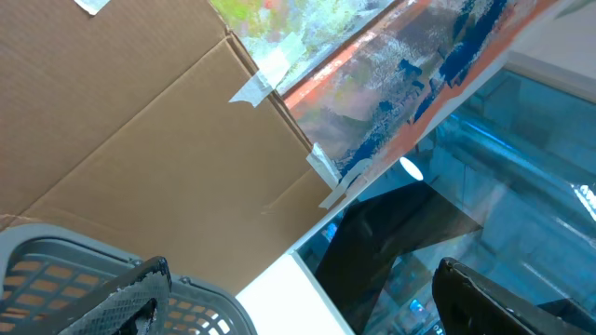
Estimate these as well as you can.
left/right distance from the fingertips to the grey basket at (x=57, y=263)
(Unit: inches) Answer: left 11
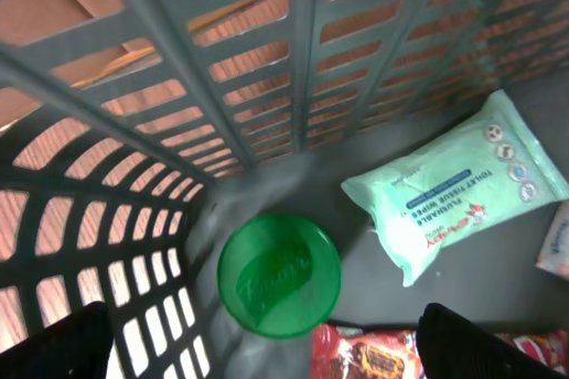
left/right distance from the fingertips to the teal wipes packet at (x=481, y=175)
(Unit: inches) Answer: right 6
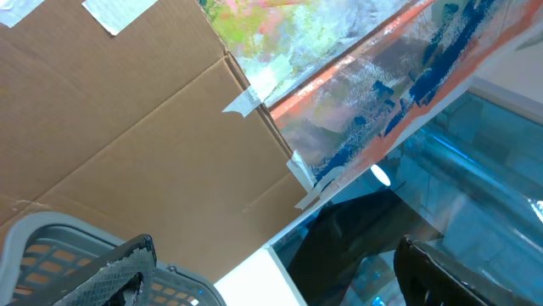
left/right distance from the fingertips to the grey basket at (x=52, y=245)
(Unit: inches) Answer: left 11
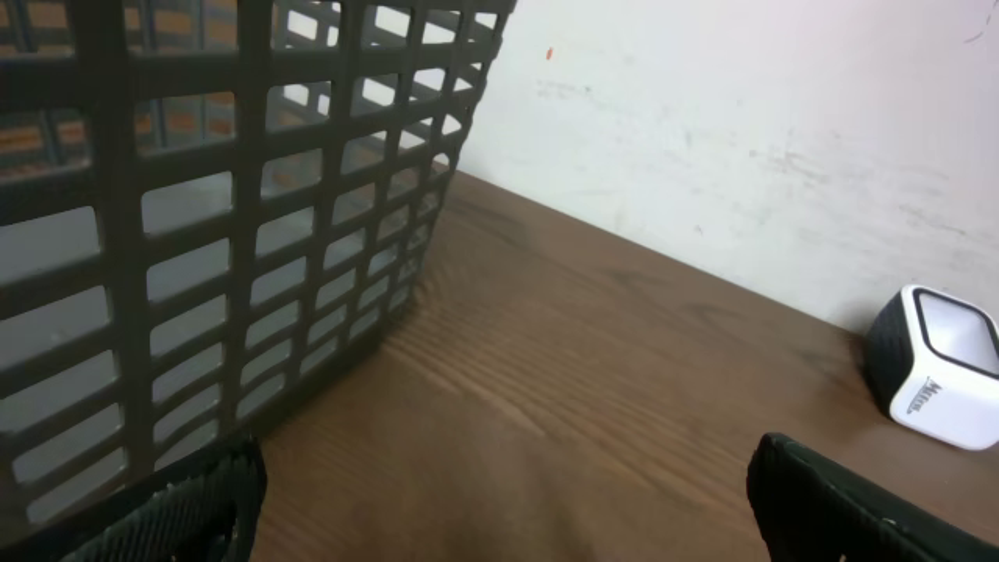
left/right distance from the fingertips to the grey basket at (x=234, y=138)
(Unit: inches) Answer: left 3
